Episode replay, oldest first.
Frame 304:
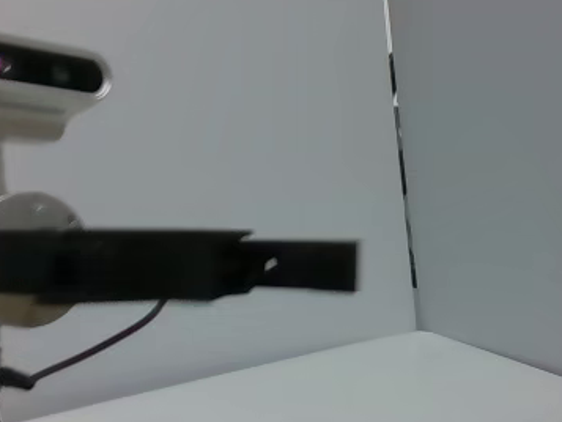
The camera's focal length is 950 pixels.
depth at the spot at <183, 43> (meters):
0.865
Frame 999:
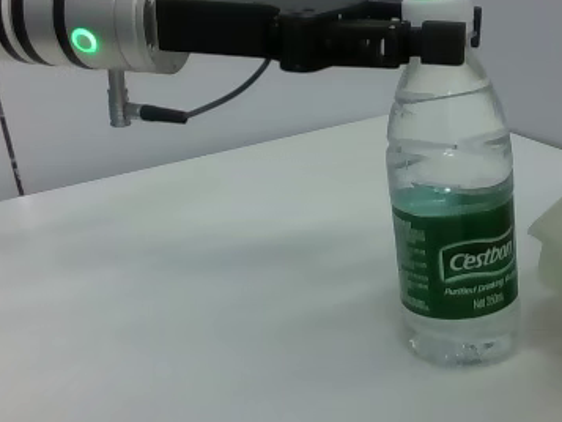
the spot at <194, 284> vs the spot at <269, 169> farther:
spot at <269, 169>
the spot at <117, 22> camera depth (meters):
0.460
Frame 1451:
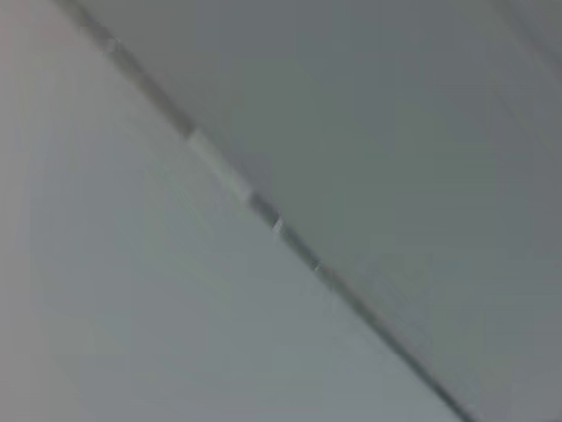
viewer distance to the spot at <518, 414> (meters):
0.821
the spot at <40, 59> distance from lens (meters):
0.869
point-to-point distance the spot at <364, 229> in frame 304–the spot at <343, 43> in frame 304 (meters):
0.181
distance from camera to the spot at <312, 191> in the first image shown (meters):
0.916
